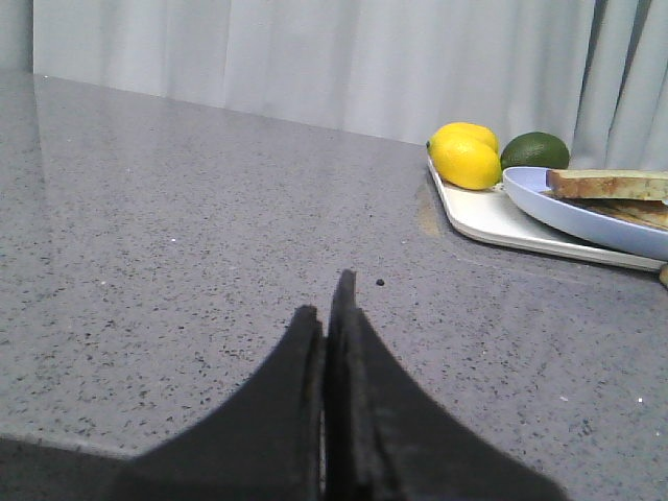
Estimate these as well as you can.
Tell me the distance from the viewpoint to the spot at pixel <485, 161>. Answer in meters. 0.552 m
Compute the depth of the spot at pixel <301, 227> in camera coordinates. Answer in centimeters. 40.9 cm
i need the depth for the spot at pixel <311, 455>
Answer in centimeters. 7.0 cm
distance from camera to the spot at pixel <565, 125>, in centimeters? 74.3 cm
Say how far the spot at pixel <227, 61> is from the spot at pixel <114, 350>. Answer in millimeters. 594 mm
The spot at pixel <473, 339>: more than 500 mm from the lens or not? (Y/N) N
